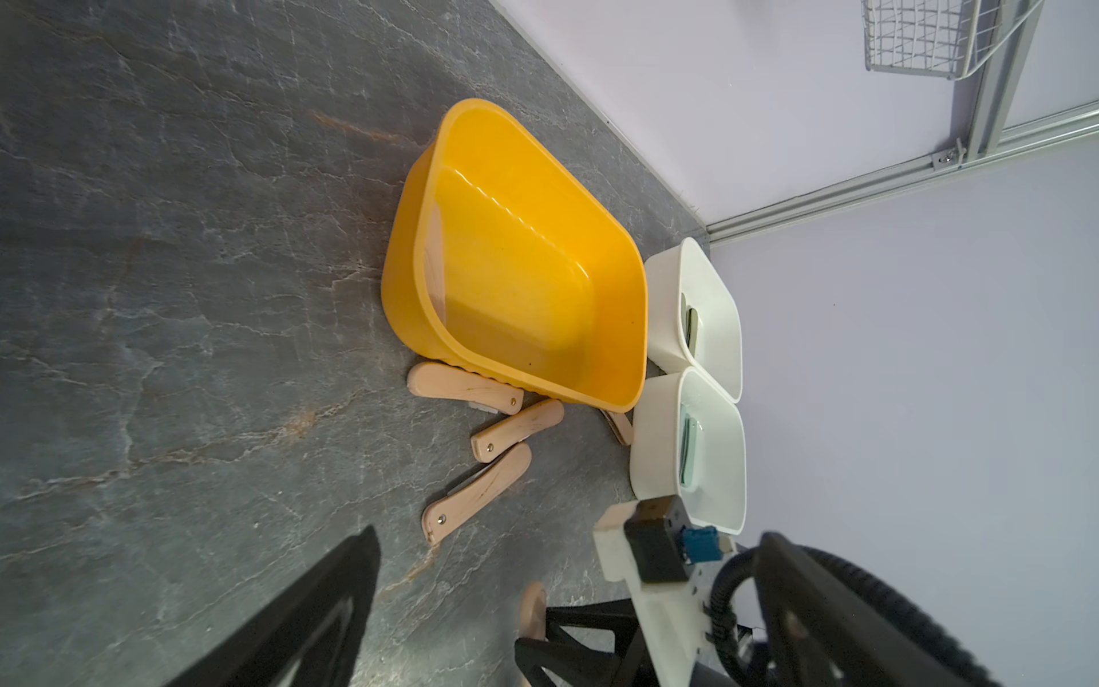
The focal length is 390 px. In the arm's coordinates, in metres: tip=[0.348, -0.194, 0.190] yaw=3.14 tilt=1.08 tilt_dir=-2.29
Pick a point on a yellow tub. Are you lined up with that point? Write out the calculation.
Yellow tub: pixel (513, 277)
Where the gripper would land if it went straight down: (297, 501)
Error right in the picture ≈ 0.141 m
Error up in the picture ≈ 0.160 m
Picture right, in the arm's axes = (cos(yaw), sin(yaw)) = (cos(3.14), sin(3.14)) = (-1.000, 0.002)
Picture up, in the arm's axes = (-sin(yaw), cos(yaw)) = (-0.002, -1.000)
Move = error right * picture right + error up * picture up = 0.141 * (-1.000, 0.002) + 0.160 * (-0.002, -1.000) = (-0.141, -0.160) m
Target = tip + move = (0.348, -0.194) + (-0.141, -0.160) = (0.207, -0.354) m
Distance to move = sqrt((-0.141)^2 + (-0.160)^2) = 0.213 m
Lined up (within 0.02 m)? 0.213 >= 0.02, so no
